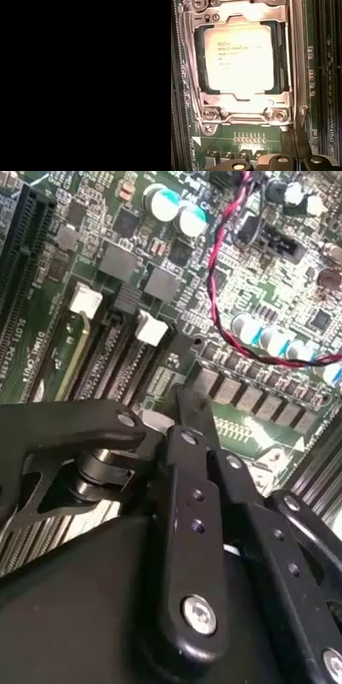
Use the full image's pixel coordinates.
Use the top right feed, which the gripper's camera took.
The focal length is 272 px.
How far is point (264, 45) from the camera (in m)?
0.155
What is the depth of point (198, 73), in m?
0.168
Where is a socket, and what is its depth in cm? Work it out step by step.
Location: (239, 66)
Edge pixels: (186, 55), (306, 45)
Apparent span = sqrt((306 - 186)^2 + (55 - 45)^2) = 120 px
Real span: about 7.5 cm
Depth = focal length * real span / apparent span = 272 * 7.5 / 120 = 17.0 cm
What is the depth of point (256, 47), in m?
0.156
